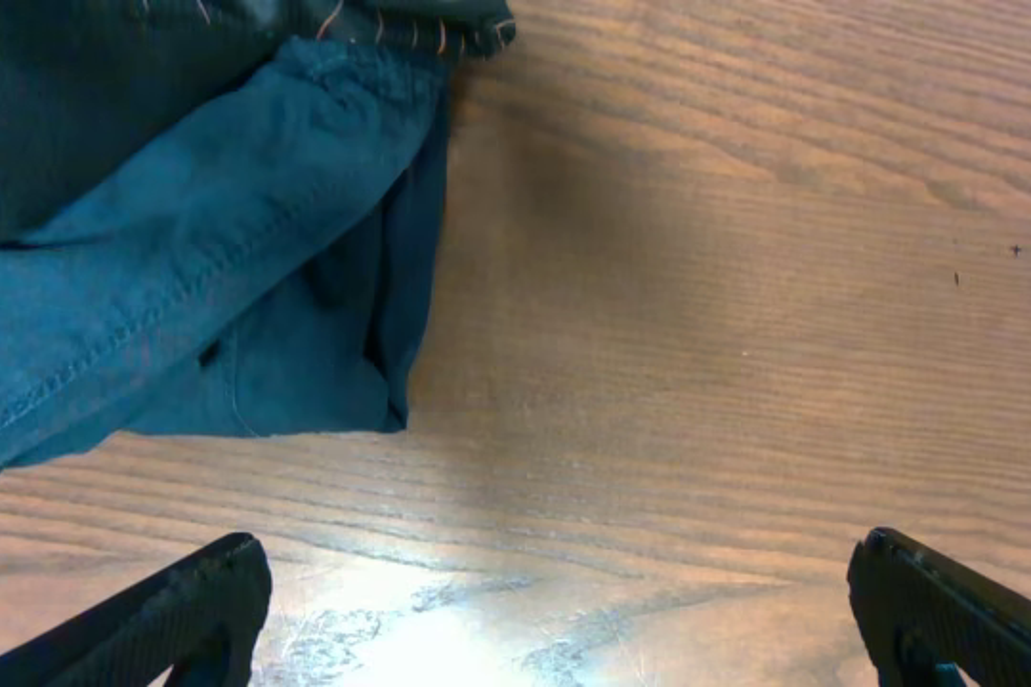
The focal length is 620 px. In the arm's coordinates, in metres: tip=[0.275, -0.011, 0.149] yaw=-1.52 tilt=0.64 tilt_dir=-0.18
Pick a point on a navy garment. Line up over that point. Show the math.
Navy garment: pixel (203, 308)
Spot straight below the gripper: (493, 491)
Gap right in the image ≈ -0.088 m
Gap up in the image ≈ 0.056 m
Image right, in the arm's axes = (cos(yaw), sin(yaw)) = (cos(-1.52), sin(-1.52)) = (0.051, -0.999)
Image up, in the arm's axes = (-sin(yaw), cos(yaw)) = (0.999, 0.051)
Move = gap right × image right + gap up × image up = -0.088 × (0.051, -0.999) + 0.056 × (0.999, 0.051) = (0.051, 0.091) m
New position = tip + move = (0.275, -0.011) + (0.051, 0.091) = (0.326, 0.080) m
Distance to move = √(0.051² + 0.091²) = 0.104 m
Lined up before moving (within 0.02 m)? 0.104 ≥ 0.02, so no
